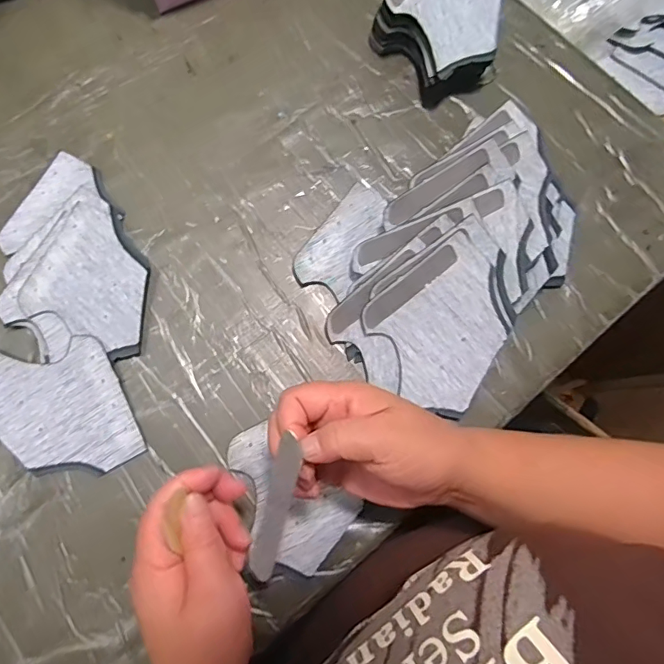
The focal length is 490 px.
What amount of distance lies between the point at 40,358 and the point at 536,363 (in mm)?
407

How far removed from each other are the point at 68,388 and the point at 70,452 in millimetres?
49

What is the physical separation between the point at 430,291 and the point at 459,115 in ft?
0.615

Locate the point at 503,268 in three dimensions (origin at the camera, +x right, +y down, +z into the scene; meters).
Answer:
(0.131, -0.052, 0.394)

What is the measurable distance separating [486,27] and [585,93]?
116mm

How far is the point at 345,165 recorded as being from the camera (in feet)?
1.443

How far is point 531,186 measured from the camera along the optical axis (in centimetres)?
39.5

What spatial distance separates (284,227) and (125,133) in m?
0.179

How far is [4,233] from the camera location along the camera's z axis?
39.9 cm

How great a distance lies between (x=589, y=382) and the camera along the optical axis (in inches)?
44.56

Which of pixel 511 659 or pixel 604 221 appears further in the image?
pixel 604 221

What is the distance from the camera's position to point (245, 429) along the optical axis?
38.6cm

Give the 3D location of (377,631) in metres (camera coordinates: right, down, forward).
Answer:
(0.022, 0.154, 0.274)

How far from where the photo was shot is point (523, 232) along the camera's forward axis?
1.281 feet

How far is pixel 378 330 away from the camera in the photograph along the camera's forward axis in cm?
40.0

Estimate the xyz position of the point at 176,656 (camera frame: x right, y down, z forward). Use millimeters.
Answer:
(-82, 167, 261)

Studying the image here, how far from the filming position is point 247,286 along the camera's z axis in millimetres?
413

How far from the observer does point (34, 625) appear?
0.347 metres

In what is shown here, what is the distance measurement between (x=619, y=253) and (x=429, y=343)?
0.189m

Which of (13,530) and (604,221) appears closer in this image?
(13,530)

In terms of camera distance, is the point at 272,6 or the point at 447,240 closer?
the point at 447,240

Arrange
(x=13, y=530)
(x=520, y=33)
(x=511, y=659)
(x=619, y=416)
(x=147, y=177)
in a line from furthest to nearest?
(x=619, y=416) > (x=520, y=33) > (x=147, y=177) > (x=13, y=530) > (x=511, y=659)

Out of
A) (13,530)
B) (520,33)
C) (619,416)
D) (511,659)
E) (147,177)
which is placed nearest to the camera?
(511,659)
